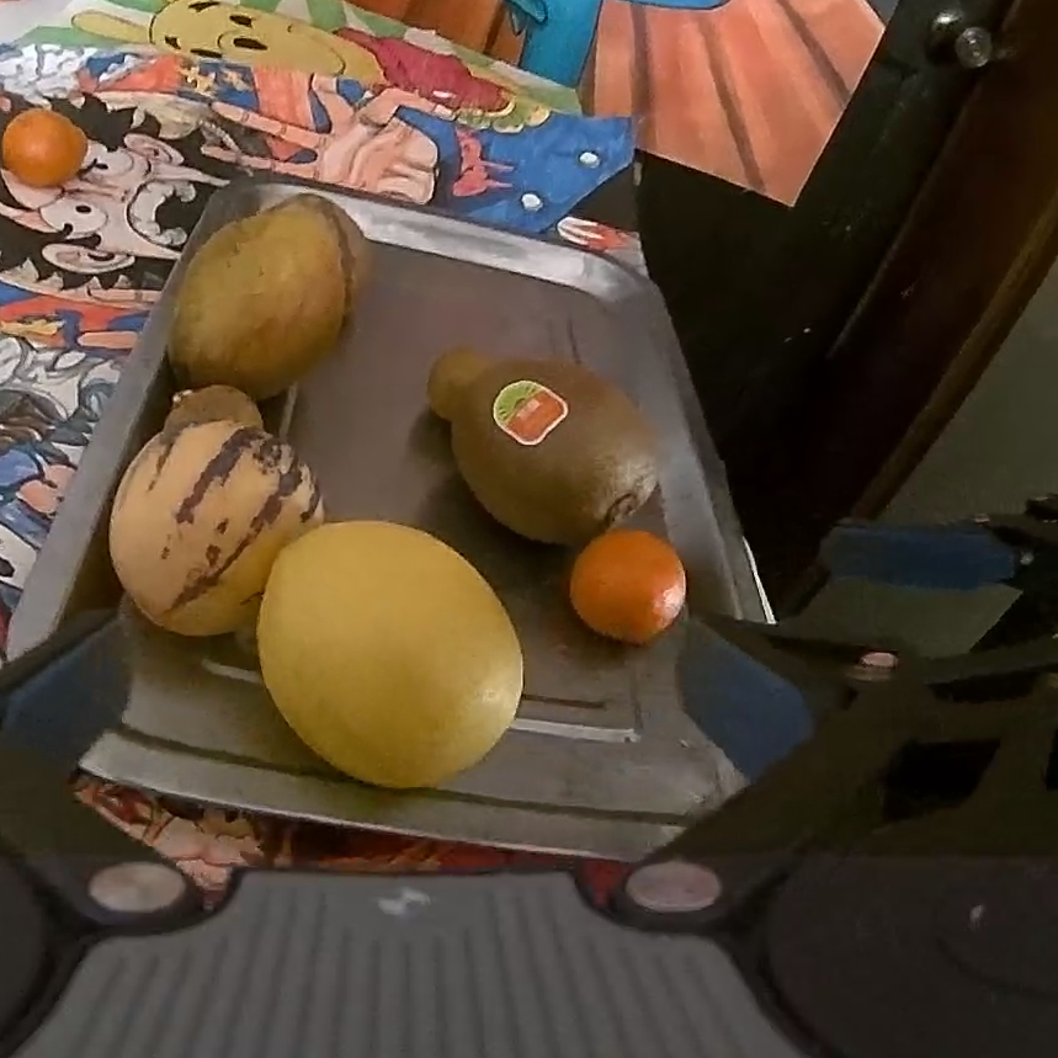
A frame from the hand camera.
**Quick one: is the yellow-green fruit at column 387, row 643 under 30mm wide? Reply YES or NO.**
NO

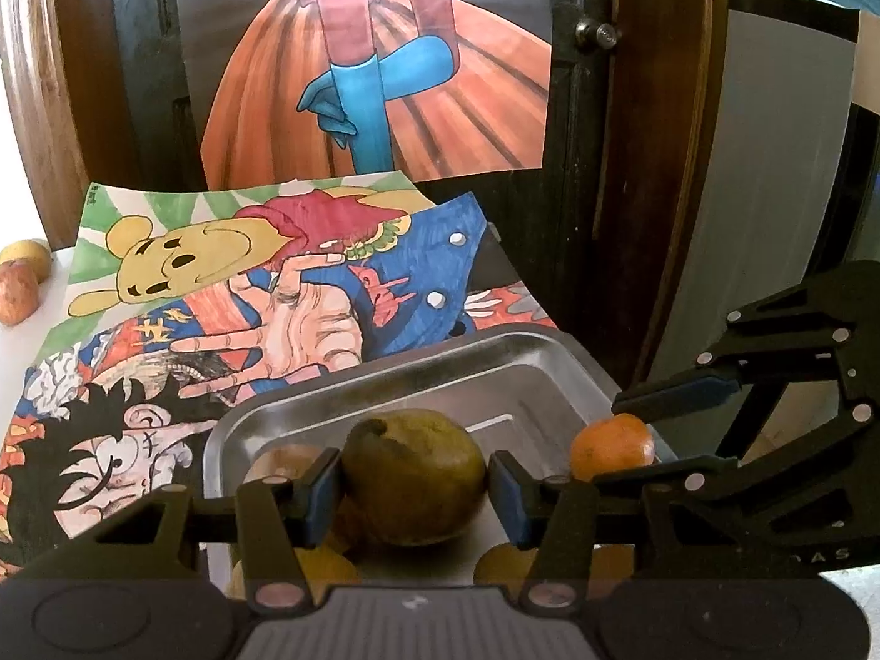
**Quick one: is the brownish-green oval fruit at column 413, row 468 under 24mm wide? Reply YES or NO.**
NO

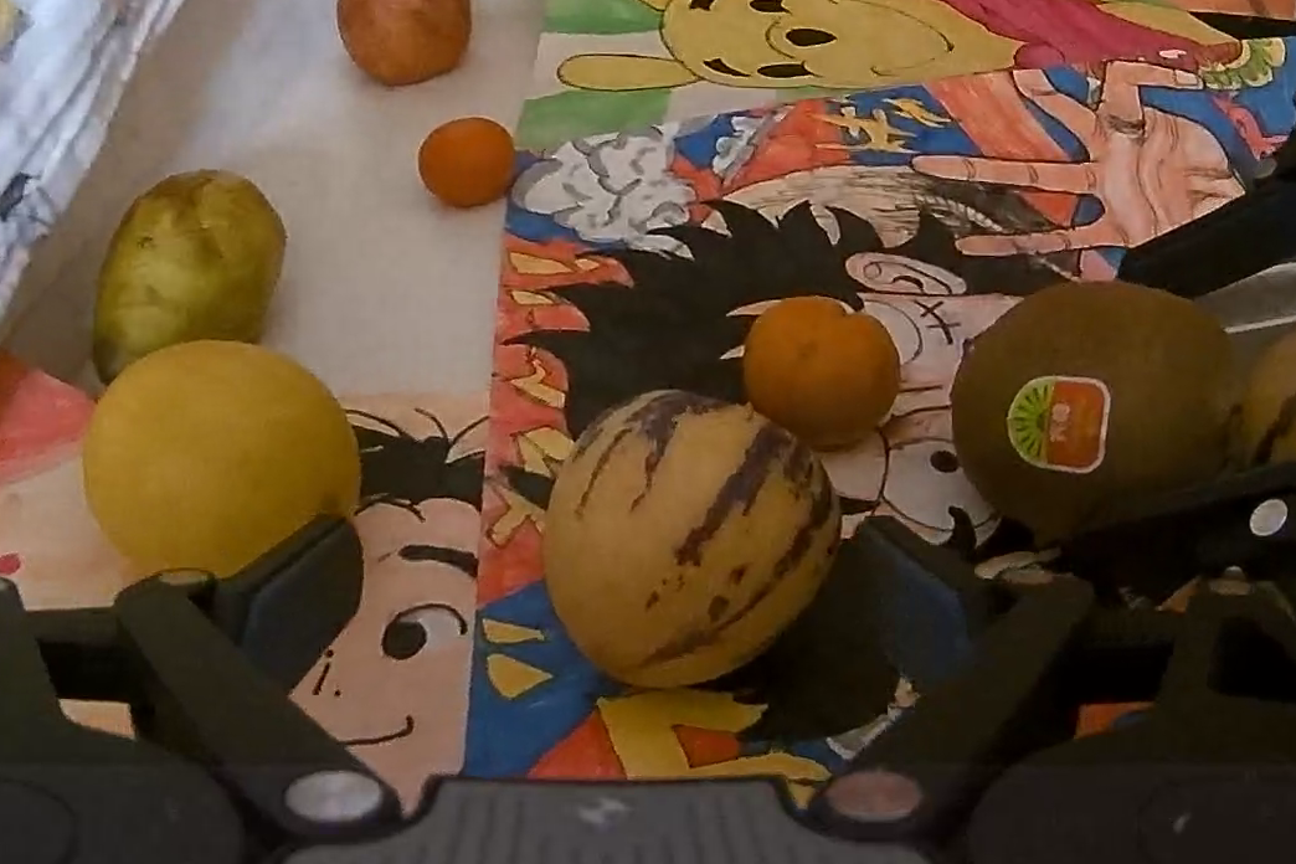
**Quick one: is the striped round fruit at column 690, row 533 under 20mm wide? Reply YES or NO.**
NO

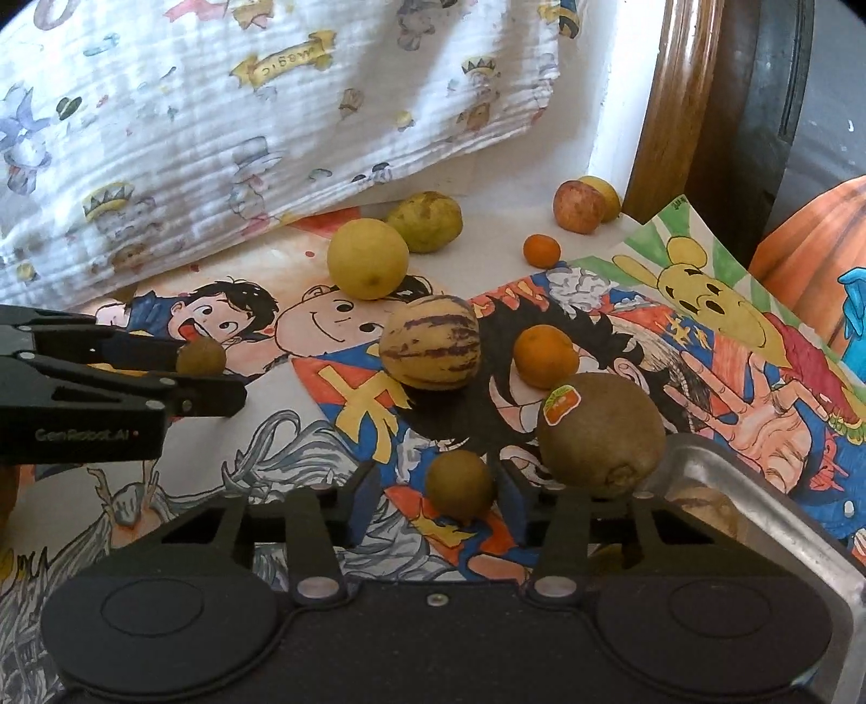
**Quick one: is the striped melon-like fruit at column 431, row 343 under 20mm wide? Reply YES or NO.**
NO

